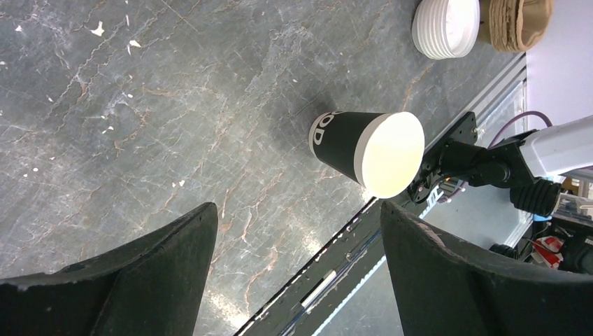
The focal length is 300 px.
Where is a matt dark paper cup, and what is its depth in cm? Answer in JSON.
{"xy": [369, 143], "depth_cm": 27.4}
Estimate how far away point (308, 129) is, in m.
0.367
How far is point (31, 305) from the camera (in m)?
0.047
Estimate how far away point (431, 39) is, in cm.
39.9
